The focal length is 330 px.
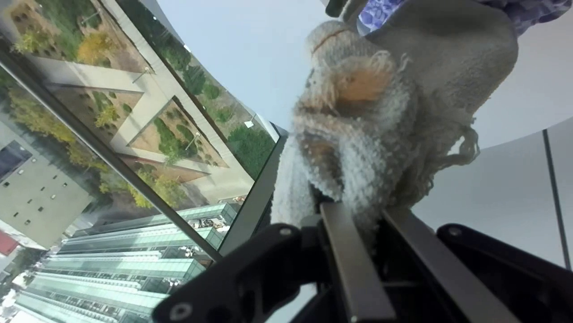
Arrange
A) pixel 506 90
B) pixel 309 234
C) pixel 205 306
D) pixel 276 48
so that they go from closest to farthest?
pixel 205 306
pixel 309 234
pixel 506 90
pixel 276 48

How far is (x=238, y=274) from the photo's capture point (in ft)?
0.310

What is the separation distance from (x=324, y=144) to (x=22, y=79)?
112.8 centimetres

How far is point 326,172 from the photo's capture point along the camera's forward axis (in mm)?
142

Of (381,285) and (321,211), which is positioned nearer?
(381,285)

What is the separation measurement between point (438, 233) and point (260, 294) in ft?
0.231

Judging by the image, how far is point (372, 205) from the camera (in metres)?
0.133

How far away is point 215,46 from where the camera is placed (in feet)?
2.660

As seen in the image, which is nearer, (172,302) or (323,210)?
(172,302)

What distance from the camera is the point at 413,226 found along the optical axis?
12.2 cm

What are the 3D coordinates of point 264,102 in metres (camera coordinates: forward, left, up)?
(0.897, 0.065, 0.167)

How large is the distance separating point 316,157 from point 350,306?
0.078m

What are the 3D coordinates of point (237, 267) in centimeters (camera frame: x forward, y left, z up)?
(9.8, 1.5, -3.1)

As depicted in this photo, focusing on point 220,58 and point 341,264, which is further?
point 220,58

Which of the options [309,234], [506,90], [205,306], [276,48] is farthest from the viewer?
[276,48]

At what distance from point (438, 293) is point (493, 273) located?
0.116ft

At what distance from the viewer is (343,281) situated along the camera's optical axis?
86 mm

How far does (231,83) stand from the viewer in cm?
88.9

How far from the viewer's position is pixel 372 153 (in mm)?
134

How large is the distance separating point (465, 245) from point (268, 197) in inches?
58.72

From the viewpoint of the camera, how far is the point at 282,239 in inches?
4.46

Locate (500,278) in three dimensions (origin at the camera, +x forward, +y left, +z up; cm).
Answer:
(10.5, -6.8, -3.7)

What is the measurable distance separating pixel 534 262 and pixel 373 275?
0.056 m
